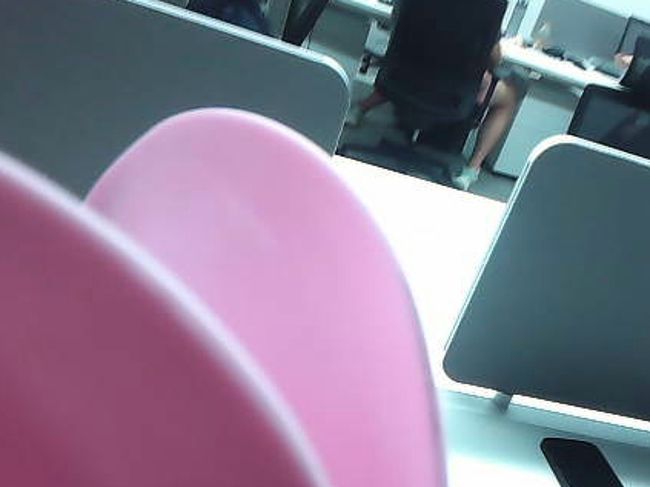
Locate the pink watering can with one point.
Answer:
(159, 417)

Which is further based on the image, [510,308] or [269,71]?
[510,308]

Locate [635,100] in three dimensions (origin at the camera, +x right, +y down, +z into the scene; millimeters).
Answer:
(893, -413, 1963)

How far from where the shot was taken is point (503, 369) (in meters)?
0.826

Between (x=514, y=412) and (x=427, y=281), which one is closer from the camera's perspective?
(x=514, y=412)

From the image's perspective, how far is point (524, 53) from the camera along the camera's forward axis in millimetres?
3928

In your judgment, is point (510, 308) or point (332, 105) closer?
point (332, 105)

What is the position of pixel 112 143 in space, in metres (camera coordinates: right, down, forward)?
(-0.196, -0.092, 0.683)

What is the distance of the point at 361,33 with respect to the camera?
393.0 cm

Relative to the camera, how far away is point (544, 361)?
0.823 metres

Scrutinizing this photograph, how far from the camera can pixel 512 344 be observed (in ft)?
2.655

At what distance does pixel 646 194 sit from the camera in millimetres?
722

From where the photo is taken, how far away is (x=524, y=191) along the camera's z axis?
0.718 m

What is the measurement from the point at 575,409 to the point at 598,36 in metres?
3.615

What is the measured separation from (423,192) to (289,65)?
0.809 m

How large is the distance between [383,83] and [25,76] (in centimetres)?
292.8

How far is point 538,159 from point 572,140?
1.54 inches

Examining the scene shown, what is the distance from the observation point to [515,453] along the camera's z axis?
78.3 cm
